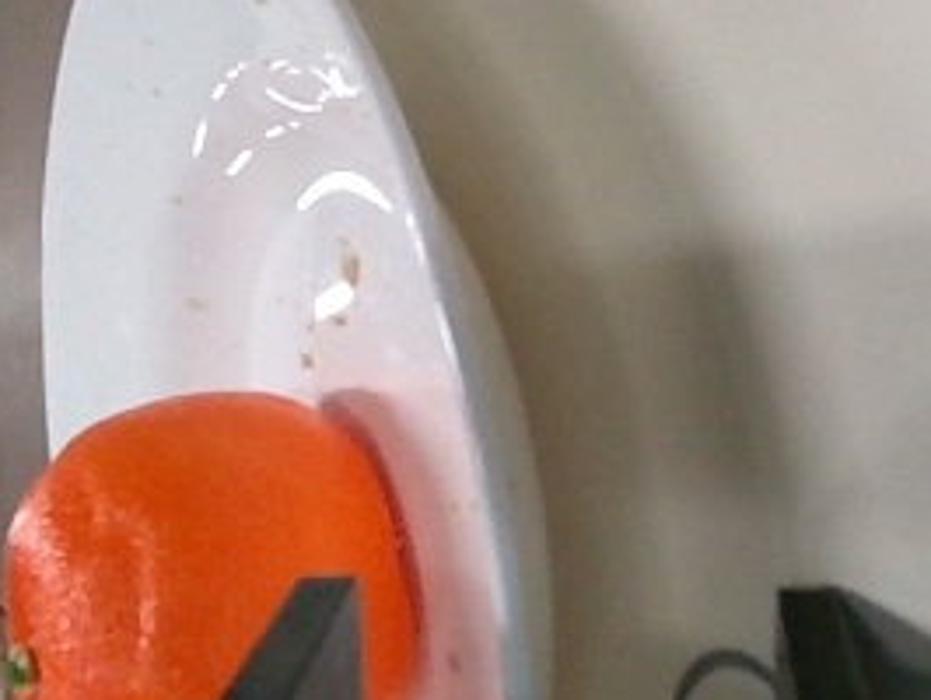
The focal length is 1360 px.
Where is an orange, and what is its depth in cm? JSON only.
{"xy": [187, 579], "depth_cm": 20.4}
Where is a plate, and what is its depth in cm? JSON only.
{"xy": [236, 194], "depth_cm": 27.8}
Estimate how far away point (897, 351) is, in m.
0.144
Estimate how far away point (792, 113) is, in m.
0.156
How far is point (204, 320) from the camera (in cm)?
29.4
